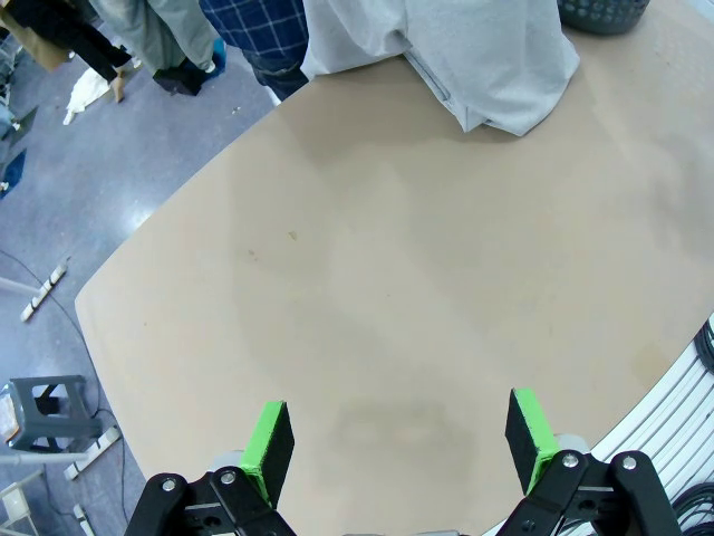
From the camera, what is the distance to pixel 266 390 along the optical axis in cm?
44.3

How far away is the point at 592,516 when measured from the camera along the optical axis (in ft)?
0.257

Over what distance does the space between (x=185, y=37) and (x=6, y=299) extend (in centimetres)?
195.9

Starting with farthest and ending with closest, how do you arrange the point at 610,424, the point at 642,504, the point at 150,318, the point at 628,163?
the point at 150,318 > the point at 628,163 > the point at 610,424 > the point at 642,504

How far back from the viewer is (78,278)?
172.5 centimetres

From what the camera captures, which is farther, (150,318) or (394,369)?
(150,318)

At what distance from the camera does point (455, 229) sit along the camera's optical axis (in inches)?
17.04

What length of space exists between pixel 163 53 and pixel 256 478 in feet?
7.350

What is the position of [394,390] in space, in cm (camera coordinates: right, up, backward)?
(4.1, -12.2, -40.8)

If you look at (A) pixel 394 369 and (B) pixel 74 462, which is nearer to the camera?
(A) pixel 394 369

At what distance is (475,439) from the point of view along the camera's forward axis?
376 millimetres

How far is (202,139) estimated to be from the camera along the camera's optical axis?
5.638 ft

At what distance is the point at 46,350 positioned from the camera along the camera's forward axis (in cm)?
169.1

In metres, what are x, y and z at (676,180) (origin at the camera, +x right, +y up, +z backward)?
(0.396, 0.115, -0.375)

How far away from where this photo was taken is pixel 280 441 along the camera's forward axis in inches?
4.97

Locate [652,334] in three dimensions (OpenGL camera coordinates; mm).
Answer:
(321, -66, -350)

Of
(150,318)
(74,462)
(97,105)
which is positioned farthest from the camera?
(97,105)

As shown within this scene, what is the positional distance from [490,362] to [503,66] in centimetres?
31.7

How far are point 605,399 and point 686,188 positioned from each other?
0.280m

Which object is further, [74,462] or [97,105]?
[97,105]

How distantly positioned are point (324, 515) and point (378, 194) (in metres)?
0.373

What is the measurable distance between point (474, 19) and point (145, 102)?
2.167m

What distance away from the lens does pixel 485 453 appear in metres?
0.369
